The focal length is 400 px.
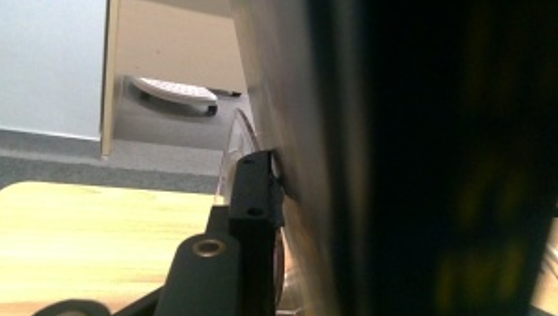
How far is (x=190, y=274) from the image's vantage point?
67 millimetres

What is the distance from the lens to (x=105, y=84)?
1300 mm

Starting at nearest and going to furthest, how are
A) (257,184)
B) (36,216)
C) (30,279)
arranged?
(257,184), (30,279), (36,216)

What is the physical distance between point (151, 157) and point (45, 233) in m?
1.241

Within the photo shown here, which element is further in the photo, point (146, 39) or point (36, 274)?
point (146, 39)

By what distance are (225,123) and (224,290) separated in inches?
74.52

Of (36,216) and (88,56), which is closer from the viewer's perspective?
(36,216)

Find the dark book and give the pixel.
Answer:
[426,162]

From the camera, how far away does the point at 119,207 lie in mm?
353

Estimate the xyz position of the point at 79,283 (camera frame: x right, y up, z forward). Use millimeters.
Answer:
(-140, -88, 273)

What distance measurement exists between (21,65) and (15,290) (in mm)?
1185

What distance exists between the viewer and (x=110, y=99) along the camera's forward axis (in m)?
1.333

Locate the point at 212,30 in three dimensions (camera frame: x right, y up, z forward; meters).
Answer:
(-0.218, 0.419, 1.317)

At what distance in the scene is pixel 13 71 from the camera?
119.8cm

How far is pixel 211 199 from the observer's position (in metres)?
0.399

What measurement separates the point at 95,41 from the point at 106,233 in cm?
107.9

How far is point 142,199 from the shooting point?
0.370 meters

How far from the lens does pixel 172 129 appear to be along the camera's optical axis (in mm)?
1737
